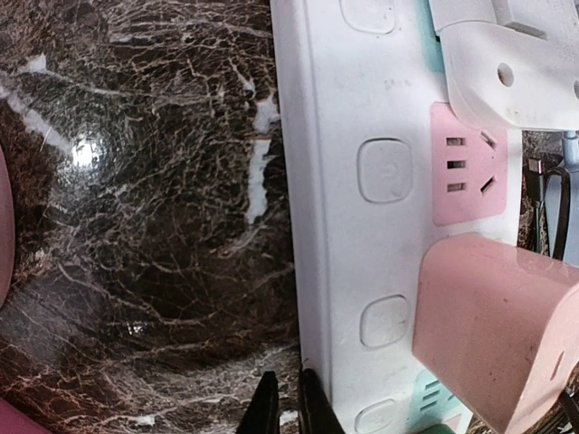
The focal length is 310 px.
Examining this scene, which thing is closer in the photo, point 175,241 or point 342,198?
point 342,198

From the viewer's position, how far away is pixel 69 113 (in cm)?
7.6

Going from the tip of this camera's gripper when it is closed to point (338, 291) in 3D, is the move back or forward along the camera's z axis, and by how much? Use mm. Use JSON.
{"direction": "back", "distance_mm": 19}

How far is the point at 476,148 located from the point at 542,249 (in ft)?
0.42

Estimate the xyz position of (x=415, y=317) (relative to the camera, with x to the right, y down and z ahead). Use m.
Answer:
(0.038, 0.029, 0.080)

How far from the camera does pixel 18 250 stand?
0.259 feet

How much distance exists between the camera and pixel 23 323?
0.08m

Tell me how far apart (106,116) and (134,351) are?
0.08 metres

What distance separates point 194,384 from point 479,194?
0.12 metres

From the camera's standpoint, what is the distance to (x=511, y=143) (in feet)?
0.24

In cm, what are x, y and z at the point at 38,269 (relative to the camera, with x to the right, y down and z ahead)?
(-8.3, 1.8, 8.2)

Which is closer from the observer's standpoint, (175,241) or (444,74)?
(444,74)

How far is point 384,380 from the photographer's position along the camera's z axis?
3.31 inches

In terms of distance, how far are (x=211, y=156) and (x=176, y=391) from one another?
0.09 metres

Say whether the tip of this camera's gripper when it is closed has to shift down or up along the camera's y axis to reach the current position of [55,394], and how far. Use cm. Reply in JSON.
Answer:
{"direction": "down", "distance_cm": 2.0}

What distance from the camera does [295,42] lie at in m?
0.06

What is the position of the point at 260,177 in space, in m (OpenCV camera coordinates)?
(-0.007, -0.012, 0.094)

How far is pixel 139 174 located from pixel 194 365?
0.230 ft

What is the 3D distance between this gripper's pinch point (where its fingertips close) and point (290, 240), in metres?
0.05

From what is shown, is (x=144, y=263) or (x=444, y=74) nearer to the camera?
(x=444, y=74)

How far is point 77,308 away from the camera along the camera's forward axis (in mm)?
88

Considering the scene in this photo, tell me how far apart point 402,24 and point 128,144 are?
0.269 feet

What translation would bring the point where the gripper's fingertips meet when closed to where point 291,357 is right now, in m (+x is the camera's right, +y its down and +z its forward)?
(0.001, -0.001, 0.019)

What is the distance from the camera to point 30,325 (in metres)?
0.08

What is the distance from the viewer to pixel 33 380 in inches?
3.44
